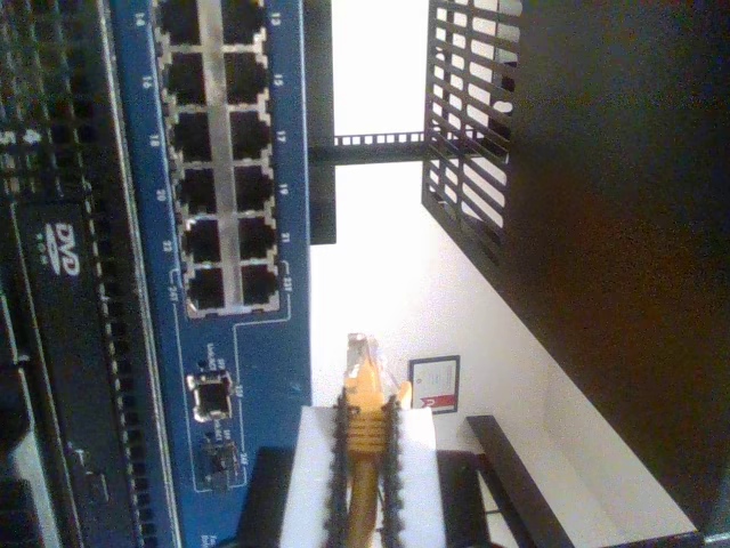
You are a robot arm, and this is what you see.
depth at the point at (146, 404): 193 mm
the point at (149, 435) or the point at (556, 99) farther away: the point at (556, 99)
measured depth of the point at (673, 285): 286 mm
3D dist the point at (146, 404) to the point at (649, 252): 216 mm
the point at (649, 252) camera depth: 301 mm
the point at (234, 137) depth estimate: 180 mm
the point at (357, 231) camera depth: 3527 mm
